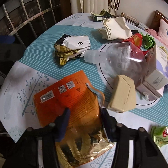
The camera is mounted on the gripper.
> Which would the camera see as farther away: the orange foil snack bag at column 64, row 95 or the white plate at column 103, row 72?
the white plate
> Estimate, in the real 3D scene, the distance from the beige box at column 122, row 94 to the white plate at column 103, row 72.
0.062 m
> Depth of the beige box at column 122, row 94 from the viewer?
0.110 m
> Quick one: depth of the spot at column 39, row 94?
0.122 m
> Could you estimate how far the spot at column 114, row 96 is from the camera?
0.110 m
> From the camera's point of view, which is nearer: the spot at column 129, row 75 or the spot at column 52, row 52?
the spot at column 129, row 75
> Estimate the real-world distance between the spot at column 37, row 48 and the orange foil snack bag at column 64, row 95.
0.204 m
